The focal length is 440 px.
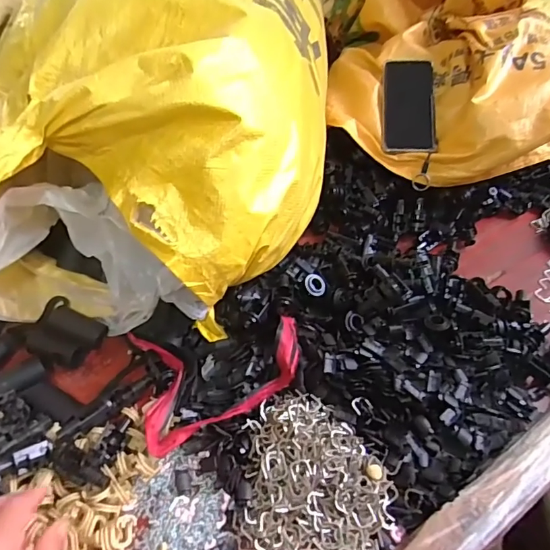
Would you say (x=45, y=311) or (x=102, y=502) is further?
(x=45, y=311)

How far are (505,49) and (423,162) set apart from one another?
183mm

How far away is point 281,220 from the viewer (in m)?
0.461

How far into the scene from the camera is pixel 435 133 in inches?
25.50

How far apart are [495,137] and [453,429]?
0.383 meters

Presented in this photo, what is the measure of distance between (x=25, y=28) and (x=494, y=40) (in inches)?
23.42

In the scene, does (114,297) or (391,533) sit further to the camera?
(114,297)

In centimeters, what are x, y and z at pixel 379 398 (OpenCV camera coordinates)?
(10.7, 12.7, 45.6)

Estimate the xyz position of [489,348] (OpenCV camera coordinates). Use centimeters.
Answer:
(24.1, 8.3, 49.9)

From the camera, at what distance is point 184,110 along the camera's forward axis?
0.371 m

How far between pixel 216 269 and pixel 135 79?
17.8 cm

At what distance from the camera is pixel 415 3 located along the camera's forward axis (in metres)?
0.751

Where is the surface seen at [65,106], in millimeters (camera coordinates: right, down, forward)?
(-174, -139, 367)

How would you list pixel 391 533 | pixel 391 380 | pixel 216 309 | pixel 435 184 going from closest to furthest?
1. pixel 391 533
2. pixel 391 380
3. pixel 216 309
4. pixel 435 184

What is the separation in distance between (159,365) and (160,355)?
0.013 metres

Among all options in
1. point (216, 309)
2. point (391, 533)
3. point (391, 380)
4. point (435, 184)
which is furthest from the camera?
point (435, 184)

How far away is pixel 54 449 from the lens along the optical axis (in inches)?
16.04

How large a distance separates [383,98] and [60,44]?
1.492ft

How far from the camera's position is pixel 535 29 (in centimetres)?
62.8

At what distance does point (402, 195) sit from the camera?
0.661 m

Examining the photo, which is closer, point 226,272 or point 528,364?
point 226,272

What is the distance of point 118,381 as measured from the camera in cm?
49.6

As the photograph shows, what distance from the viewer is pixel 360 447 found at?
1.435 ft
